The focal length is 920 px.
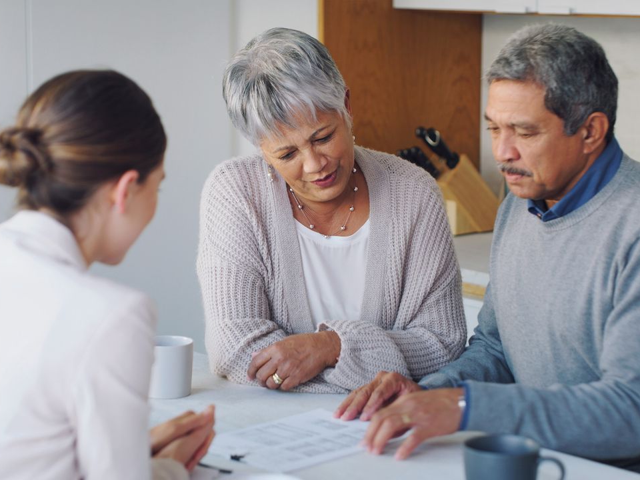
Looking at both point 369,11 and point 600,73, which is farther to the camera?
point 369,11

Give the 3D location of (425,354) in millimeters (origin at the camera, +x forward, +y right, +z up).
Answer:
(1775, 205, -221)

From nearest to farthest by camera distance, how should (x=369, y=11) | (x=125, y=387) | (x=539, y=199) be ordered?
(x=125, y=387), (x=539, y=199), (x=369, y=11)

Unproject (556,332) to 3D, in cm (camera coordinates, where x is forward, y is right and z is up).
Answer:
(152, 39, -15)

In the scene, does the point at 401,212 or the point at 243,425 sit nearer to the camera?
the point at 243,425

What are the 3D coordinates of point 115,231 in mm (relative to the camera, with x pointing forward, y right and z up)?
(1093, -244, 10)

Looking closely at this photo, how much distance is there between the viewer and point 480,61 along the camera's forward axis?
3.61 meters

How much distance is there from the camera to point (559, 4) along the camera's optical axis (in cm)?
283

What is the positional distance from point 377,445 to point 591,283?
436mm

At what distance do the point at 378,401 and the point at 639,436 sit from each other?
401 mm

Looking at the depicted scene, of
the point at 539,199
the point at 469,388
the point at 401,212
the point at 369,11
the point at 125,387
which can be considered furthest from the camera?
the point at 369,11

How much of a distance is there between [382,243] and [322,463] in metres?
0.71

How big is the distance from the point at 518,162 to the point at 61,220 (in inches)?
29.8

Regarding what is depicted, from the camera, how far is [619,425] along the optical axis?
1.31 metres

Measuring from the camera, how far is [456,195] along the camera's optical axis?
3337 millimetres

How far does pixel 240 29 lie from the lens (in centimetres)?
350

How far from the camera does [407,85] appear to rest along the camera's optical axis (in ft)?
11.3

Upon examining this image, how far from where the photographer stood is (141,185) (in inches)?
43.2

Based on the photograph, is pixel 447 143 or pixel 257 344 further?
pixel 447 143

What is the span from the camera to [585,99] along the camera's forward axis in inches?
56.1

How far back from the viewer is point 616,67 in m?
3.15

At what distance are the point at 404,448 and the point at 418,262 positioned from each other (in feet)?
2.20

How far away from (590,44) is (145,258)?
2213mm
